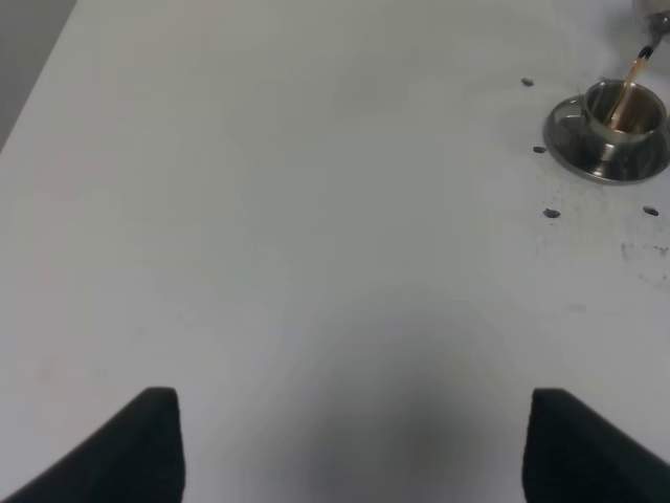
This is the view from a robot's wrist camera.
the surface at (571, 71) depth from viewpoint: 548 mm
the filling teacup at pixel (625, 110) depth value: 480 mm
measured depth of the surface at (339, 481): 355 mm
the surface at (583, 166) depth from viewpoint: 478 mm
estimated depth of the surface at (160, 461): 108 mm
